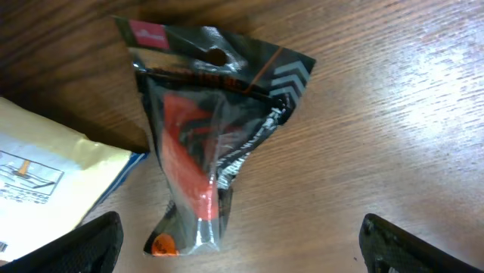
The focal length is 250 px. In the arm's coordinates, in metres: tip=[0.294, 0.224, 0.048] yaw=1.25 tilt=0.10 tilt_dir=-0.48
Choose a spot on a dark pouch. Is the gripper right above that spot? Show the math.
Dark pouch: pixel (212, 130)
Going straight down, the gripper lands at: (241, 164)
Offset right in the picture ≈ -0.014 m
Offset up in the picture ≈ 0.023 m
Picture right, in the arm's axes = (cos(yaw), sin(yaw)) = (cos(1.25), sin(1.25)) = (0.315, 0.949)
Picture up, in the arm's axes = (-sin(yaw), cos(yaw)) = (-0.949, 0.315)
Move = offset right × picture right + offset up × picture up = -0.014 × (0.315, 0.949) + 0.023 × (-0.949, 0.315) = (-0.026, -0.006) m
New position = tip + move = (0.294, 0.224) + (-0.026, -0.006) = (0.268, 0.218) m
Length of the move = √((-0.026)² + (-0.006)²) = 0.027 m
Lined up (within 0.02 m)? 0.027 ≥ 0.02, so no
